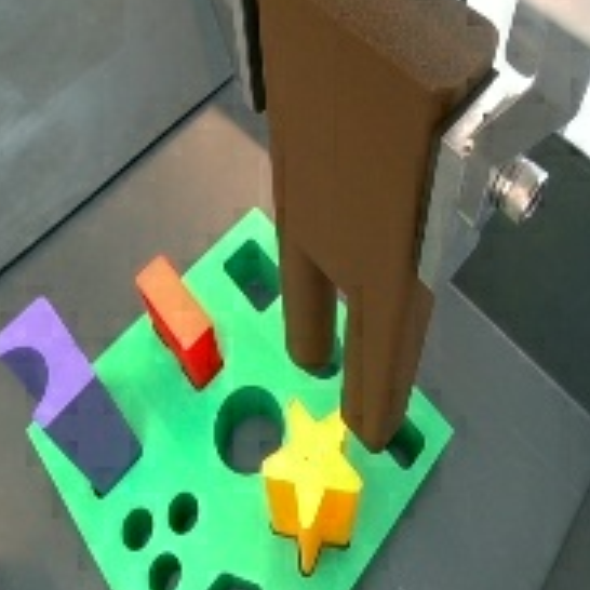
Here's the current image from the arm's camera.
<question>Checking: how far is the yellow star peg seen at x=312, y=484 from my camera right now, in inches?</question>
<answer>Close to 11 in.</answer>
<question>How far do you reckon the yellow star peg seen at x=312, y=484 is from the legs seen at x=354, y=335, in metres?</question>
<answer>Somewhere around 0.12 m.</answer>
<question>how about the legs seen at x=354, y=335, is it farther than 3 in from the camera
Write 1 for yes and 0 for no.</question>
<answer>1</answer>
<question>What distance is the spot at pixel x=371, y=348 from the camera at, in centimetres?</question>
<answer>Close to 17 cm.</answer>
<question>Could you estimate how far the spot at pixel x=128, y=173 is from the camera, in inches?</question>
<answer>About 22 in.</answer>
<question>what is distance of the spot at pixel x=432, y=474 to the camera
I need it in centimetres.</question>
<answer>I'd estimate 42 cm.</answer>
